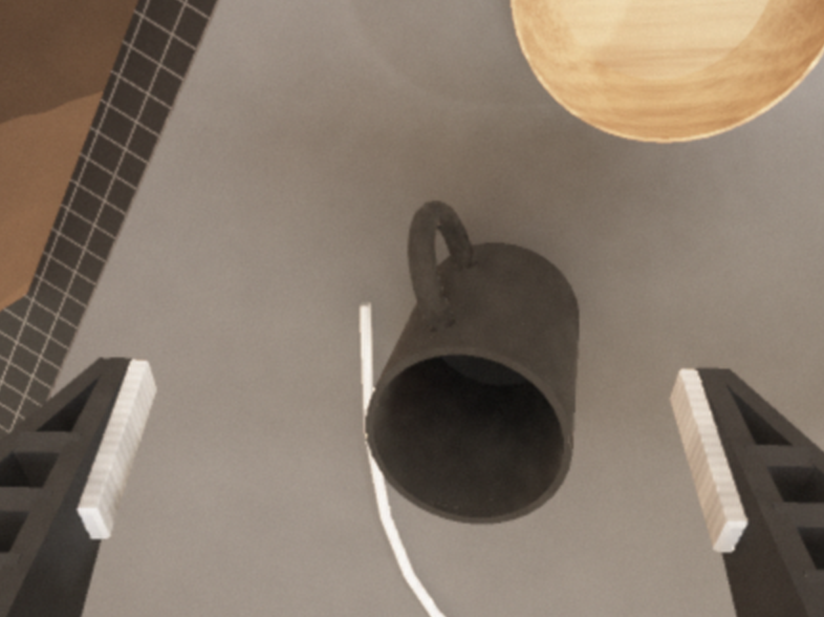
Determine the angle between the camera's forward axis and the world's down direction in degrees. 28°
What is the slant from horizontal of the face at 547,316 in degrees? 90°
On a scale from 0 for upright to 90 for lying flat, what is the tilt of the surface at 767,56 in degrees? 21°
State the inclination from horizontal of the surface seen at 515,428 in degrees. 90°
